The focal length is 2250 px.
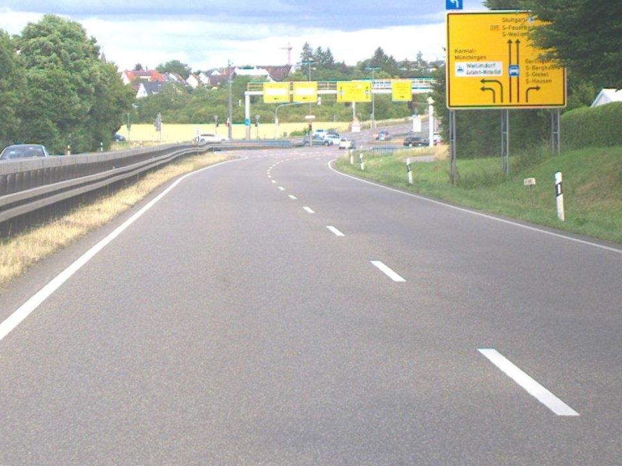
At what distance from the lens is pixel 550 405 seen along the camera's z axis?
1298cm

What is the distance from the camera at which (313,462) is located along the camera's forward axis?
1068 centimetres

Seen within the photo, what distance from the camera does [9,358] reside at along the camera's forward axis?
15.4 metres

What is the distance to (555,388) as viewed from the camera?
13814 mm

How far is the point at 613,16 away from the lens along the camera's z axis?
175 ft

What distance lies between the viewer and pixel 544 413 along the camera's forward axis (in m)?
12.5
